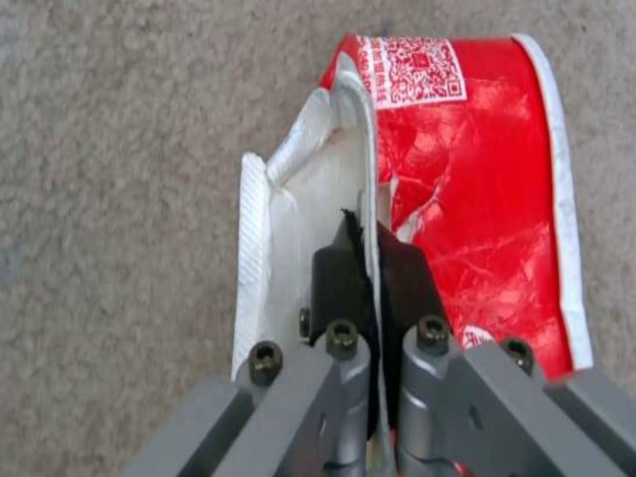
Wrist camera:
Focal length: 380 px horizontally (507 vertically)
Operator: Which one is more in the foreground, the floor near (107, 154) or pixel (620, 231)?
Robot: The floor near (107, 154) is nearer.
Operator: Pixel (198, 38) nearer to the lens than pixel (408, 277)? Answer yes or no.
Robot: no
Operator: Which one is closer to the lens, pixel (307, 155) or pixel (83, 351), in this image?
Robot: Going with pixel (83, 351).
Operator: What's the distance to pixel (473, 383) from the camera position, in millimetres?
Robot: Roughly 75mm from the viewpoint.
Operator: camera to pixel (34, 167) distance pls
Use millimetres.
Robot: Its depth is about 110mm.
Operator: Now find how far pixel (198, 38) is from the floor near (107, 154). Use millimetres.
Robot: Best guess: 42mm.
